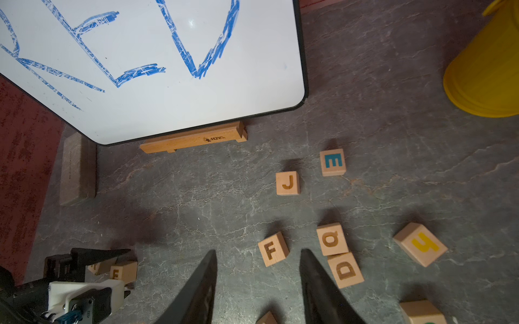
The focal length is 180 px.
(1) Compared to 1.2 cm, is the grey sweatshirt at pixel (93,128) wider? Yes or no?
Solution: This photo doesn't show any grey sweatshirt.
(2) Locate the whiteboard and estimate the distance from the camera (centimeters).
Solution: (168,106), 27.1 cm
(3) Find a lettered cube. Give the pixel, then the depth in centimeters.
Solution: (332,239), 22.0 cm
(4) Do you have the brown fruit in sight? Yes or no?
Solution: no
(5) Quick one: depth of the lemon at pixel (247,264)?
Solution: I don't see the lemon anywhere in the frame.
